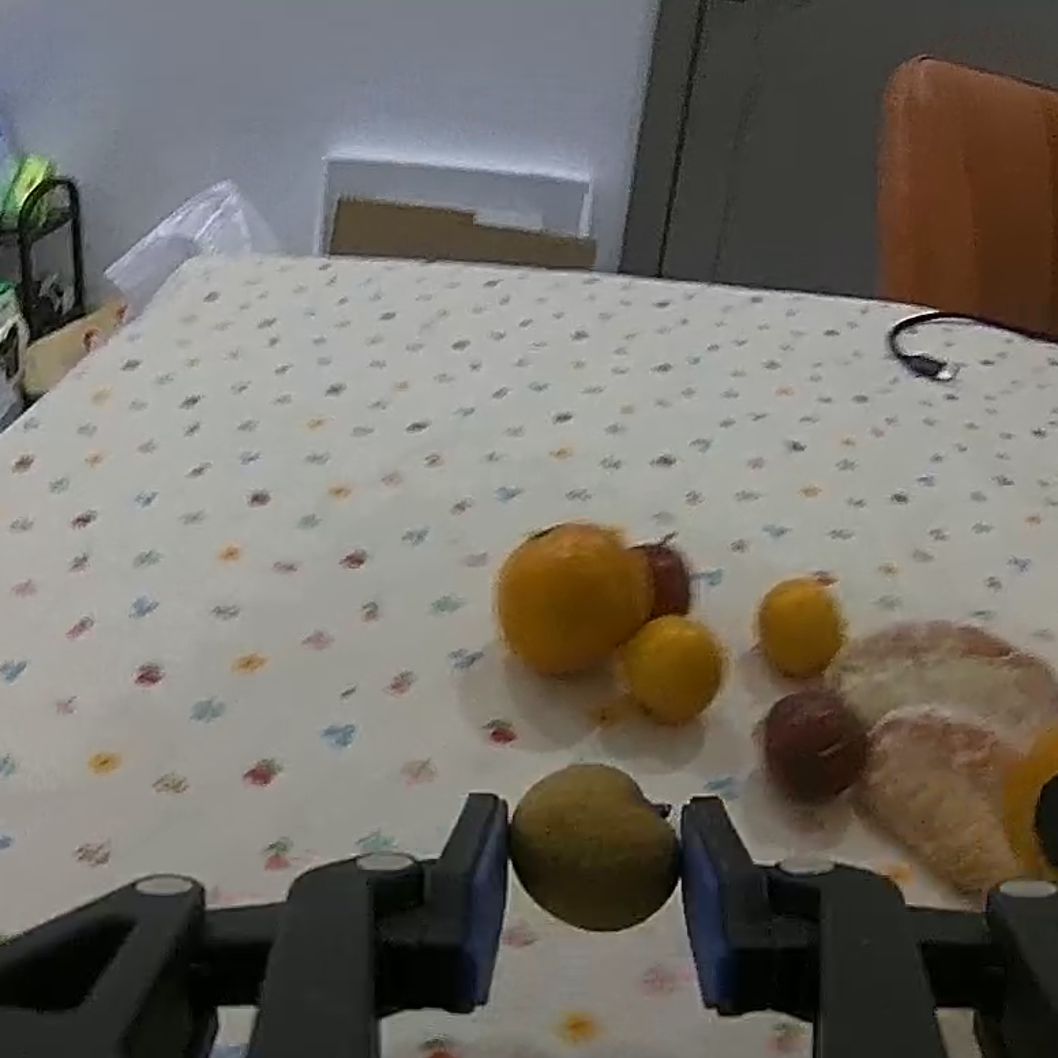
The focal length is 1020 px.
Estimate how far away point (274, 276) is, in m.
0.49
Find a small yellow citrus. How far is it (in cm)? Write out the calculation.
Pixel: (674, 667)
Edge pixels: (636, 706), (710, 632)
Span in the image = sqrt((710 - 636)^2 + (706 - 632)^2) = 105 px
True span ≈ 2.5 cm
Distance = focal length * true span / span in the image = 1020 * 2.5 / 105 = 24.3 cm
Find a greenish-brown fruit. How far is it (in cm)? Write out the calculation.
Pixel: (595, 844)
Edge pixels: (543, 910), (643, 792)
Span in the image = sqrt((643 - 543)^2 + (910 - 792)^2) = 155 px
True span ≈ 2.2 cm
Distance = focal length * true span / span in the image = 1020 * 2.2 / 155 = 14.5 cm
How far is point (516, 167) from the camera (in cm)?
162.2
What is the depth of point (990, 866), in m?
0.21
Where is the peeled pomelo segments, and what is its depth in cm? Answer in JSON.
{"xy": [953, 728], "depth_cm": 22.9}
